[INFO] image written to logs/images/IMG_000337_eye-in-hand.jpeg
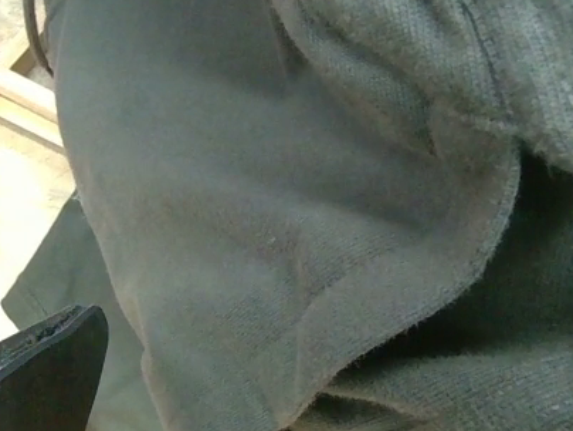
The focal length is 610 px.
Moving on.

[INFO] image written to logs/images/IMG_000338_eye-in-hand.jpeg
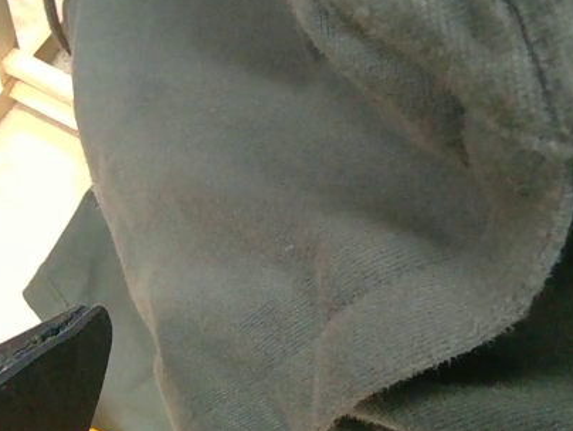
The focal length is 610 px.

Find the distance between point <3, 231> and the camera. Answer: 37.4 cm
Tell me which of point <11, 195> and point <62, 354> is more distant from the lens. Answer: Point <11, 195>
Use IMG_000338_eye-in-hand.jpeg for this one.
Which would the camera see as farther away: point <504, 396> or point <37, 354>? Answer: Point <37, 354>
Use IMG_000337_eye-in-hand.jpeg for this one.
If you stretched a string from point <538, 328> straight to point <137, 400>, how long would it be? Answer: 29.9 cm
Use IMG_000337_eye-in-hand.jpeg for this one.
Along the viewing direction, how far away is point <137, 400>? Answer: 33.8 cm
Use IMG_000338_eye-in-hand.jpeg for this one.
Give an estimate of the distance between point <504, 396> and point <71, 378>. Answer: 9.0 cm
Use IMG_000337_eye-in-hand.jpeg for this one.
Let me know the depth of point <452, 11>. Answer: 6.6 cm
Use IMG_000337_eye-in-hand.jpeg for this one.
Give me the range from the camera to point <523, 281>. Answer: 7.5 cm
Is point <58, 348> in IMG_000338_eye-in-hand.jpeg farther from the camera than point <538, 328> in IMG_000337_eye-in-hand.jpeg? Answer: Yep
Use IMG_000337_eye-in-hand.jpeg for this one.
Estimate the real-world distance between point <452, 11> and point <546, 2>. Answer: 1.0 cm
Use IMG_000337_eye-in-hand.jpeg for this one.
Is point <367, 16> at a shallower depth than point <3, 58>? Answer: Yep
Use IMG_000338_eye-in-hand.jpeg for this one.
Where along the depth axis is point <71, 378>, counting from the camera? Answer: 12.6 cm
